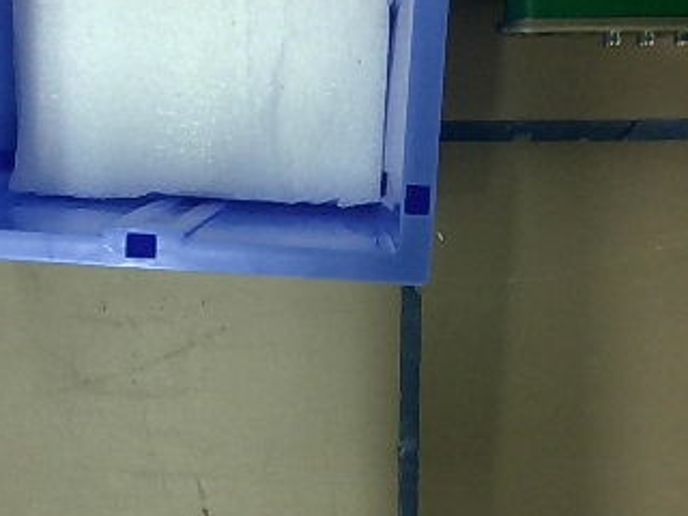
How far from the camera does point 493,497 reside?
1.644 ft

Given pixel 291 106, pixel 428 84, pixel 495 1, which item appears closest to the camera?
pixel 428 84

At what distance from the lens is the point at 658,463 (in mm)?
501

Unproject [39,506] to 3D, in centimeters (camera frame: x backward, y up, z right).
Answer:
(-49.8, -12.6, -15.5)

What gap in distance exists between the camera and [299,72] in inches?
17.37

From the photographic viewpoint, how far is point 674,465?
501 mm

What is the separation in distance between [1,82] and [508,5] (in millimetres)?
219

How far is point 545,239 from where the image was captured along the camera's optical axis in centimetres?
48.6

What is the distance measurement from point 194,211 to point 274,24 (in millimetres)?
91

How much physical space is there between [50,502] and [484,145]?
28.0 centimetres

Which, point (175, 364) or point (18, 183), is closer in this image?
point (18, 183)

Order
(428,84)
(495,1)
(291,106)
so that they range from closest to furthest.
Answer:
(428,84)
(291,106)
(495,1)

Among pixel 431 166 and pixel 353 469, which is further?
pixel 353 469

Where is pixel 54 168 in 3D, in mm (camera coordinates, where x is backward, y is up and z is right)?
(-443, 40, -129)

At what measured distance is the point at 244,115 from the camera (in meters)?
0.443

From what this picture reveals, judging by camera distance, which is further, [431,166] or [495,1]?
[495,1]

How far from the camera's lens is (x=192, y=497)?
499 mm

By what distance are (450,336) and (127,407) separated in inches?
6.46

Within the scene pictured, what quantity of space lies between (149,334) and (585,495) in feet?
0.763

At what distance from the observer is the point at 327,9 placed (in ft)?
1.437

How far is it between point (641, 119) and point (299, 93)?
0.541ft

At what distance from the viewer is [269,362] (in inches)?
19.34

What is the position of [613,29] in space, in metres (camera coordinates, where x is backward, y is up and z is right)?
(-0.406, 0.092, 0.108)
